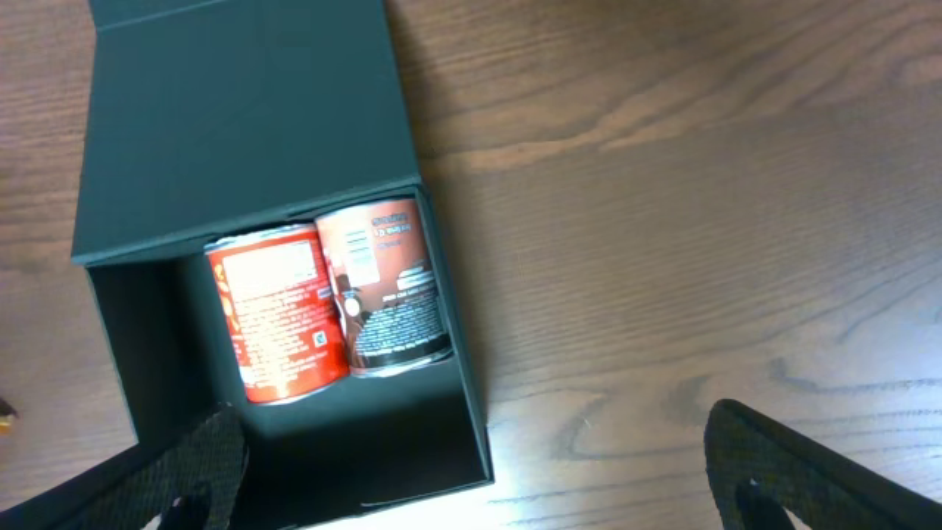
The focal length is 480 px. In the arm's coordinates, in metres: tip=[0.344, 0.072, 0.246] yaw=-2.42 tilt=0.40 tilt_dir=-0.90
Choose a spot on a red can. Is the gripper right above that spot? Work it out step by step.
Red can: at (270, 271)
Where the gripper would land: (461, 301)
Error right in the image ≈ -0.113 m
Error up in the image ≈ 0.025 m
Image right, in the arm's axes = (cos(yaw), sin(yaw)) = (cos(-2.42), sin(-2.42)) = (-0.751, -0.661)
Image up, in the arm's axes = (-sin(yaw), cos(yaw)) = (0.661, -0.751)
Move = error right · image right + error up · image up = -0.113 · (-0.751, -0.661) + 0.025 · (0.661, -0.751) = (0.101, 0.056) m
Target = tip + move = (0.344, 0.072) + (0.101, 0.056) = (0.445, 0.128) m
Distance to move = √(0.101² + 0.056²) = 0.115 m
Lined up (within 0.02 m)? 0.115 ≥ 0.02, so no
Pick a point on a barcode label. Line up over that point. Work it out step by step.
Barcode label: at (361, 258)
Where the gripper would land: (461, 301)
Error right in the image ≈ -0.058 m
Error up in the image ≈ 0.032 m
Image right, in the arm's axes = (cos(yaw), sin(yaw)) = (cos(-2.42), sin(-2.42)) = (-0.751, -0.661)
Image up, in the arm's axes = (-sin(yaw), cos(yaw)) = (0.661, -0.751)
Move = error right · image right + error up · image up = -0.058 · (-0.751, -0.661) + 0.032 · (0.661, -0.751) = (0.065, 0.014) m
Target = tip + move = (0.344, 0.072) + (0.065, 0.014) = (0.409, 0.086) m
Distance to move = √(0.065² + 0.014²) = 0.066 m
Lined up to begin with (within 0.02 m)? 0.066 ≥ 0.02, so no
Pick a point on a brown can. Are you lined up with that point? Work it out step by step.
Brown can: at (384, 284)
Where the gripper would land: (461, 301)
Error right in the image ≈ -0.045 m
Error up in the image ≈ 0.017 m
Image right, in the arm's axes = (cos(yaw), sin(yaw)) = (cos(-2.42), sin(-2.42)) = (-0.751, -0.661)
Image up, in the arm's axes = (-sin(yaw), cos(yaw)) = (0.661, -0.751)
Move = error right · image right + error up · image up = -0.045 · (-0.751, -0.661) + 0.017 · (0.661, -0.751) = (0.045, 0.017) m
Target = tip + move = (0.344, 0.072) + (0.045, 0.017) = (0.389, 0.089) m
Distance to move = √(0.045² + 0.017²) = 0.048 m
Lined up (within 0.02 m)? 0.048 ≥ 0.02, so no
